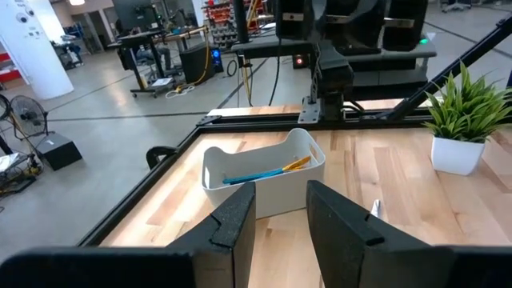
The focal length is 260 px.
gripper tip distance to the white bin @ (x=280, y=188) (mm) ... 286
L/R of the small green potted plant w.r.t. gripper ... right
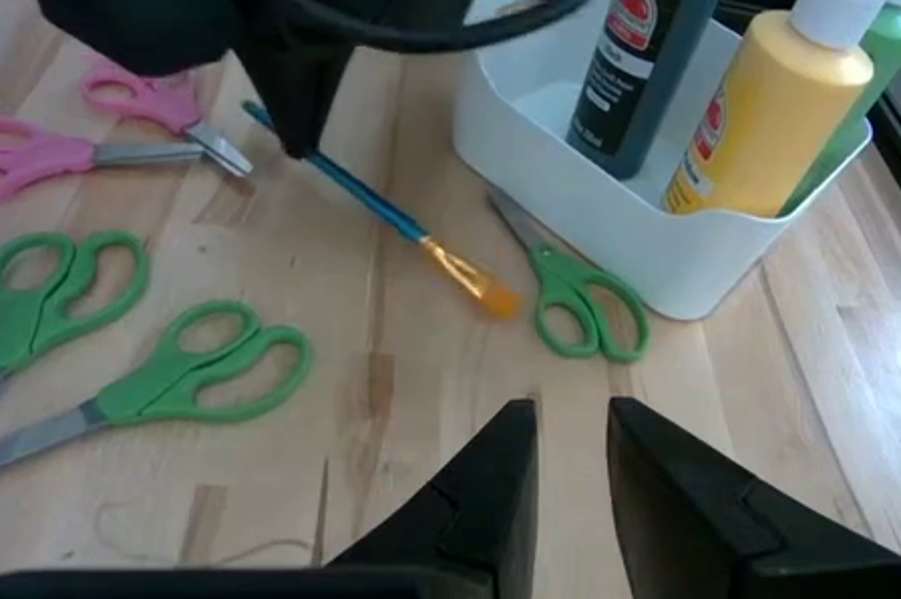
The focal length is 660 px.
gripper tip distance to the brush (mm) ... 210
L/R of the white tray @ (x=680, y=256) w.r.t. gripper ... right
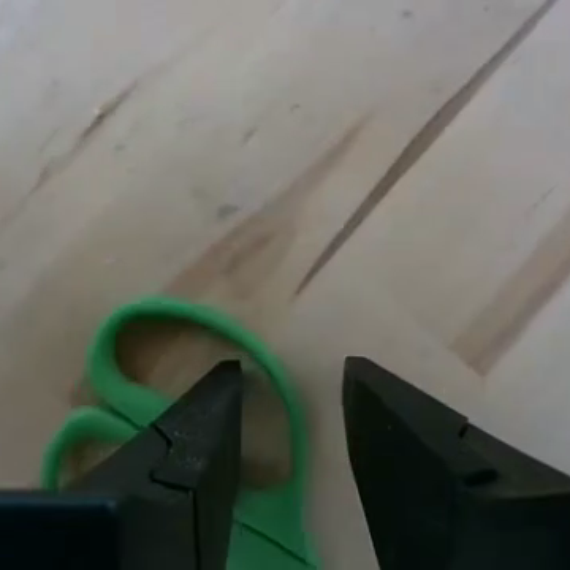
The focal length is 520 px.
gripper tip distance to the green scissors @ (x=271, y=547) (mm) ... 38
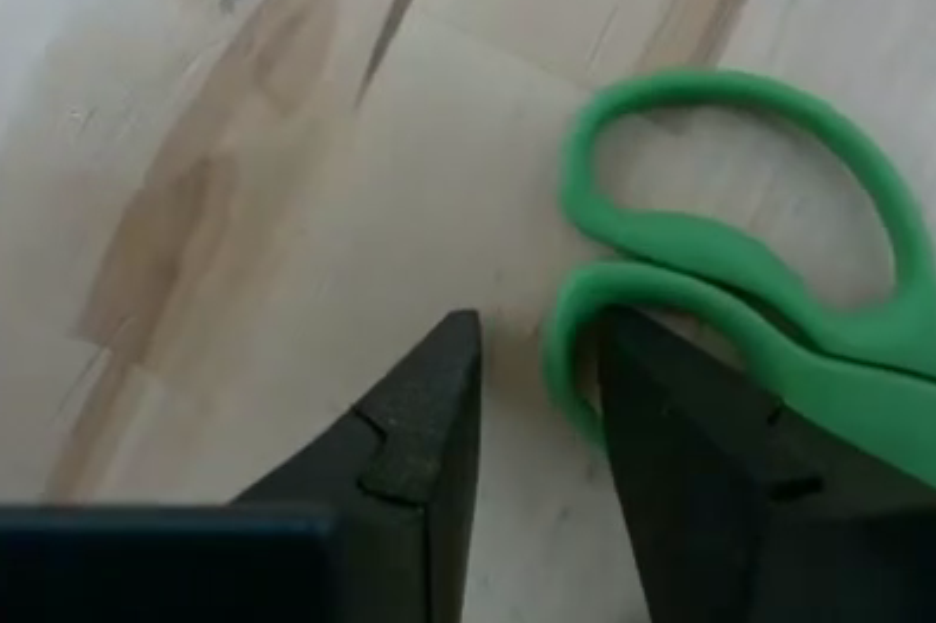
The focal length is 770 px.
gripper tip distance to the green scissors (mm) ... 44
